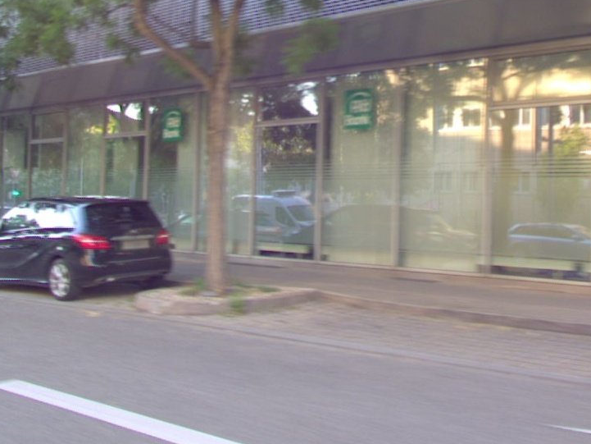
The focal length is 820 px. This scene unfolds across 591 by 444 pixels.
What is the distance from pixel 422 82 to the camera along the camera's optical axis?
46.1 ft

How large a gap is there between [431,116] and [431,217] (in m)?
1.69

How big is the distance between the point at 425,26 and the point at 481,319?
4.76 meters

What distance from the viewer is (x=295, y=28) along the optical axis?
43.0 feet

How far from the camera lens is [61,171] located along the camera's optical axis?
21704 mm

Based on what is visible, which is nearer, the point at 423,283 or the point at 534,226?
the point at 534,226

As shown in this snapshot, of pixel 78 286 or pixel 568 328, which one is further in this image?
pixel 78 286

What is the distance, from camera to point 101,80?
18.2m

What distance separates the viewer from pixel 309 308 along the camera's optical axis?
1106 centimetres

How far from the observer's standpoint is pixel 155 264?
1280 centimetres

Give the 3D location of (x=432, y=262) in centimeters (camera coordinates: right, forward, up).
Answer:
(234, 1388, -66)

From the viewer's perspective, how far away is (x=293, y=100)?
55.7 feet

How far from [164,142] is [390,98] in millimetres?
8769

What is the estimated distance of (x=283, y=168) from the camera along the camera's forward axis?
776 inches

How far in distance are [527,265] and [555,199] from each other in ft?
4.05

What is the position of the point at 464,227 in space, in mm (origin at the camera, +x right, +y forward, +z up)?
(2798, 13419, -89)

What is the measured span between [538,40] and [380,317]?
487 centimetres

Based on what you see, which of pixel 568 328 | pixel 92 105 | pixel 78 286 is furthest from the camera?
pixel 92 105

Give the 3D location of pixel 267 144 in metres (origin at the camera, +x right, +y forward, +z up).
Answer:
(-0.65, 19.46, 1.81)

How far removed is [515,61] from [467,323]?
5.31 m

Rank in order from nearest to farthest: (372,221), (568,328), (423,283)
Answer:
(568,328)
(423,283)
(372,221)

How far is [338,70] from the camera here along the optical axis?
1501 centimetres

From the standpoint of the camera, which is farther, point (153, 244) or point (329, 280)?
point (329, 280)
